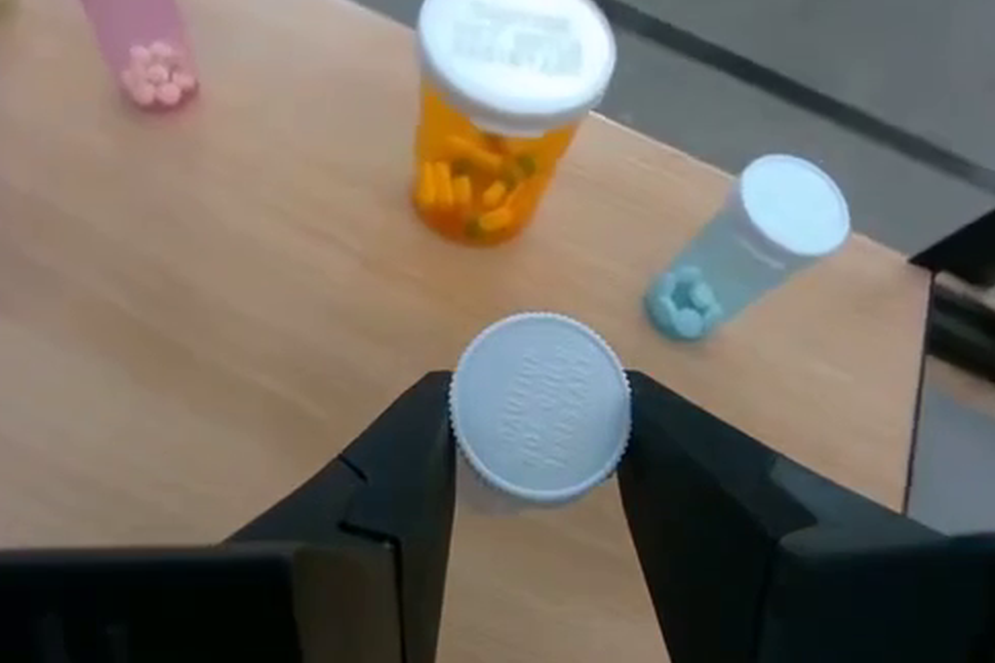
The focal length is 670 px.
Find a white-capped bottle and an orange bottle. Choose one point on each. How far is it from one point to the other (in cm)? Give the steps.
White-capped bottle: pixel (540, 405), depth ≈ 9.4 cm
Orange bottle: pixel (507, 101), depth ≈ 13.9 cm
Gap across the image ≈ 5.6 cm
Depth gap = 13.9 − 9.4 = 4.5 cm
Total distance = √(gap across the image² + depth gap²) = √(5.6² + 4.5²) = 7.2 cm
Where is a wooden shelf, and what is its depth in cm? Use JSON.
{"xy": [142, 298], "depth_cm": 17.7}
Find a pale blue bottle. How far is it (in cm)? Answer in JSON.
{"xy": [743, 243], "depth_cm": 15.0}
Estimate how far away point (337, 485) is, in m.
0.068
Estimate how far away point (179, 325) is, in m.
0.176
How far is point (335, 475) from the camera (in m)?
0.070
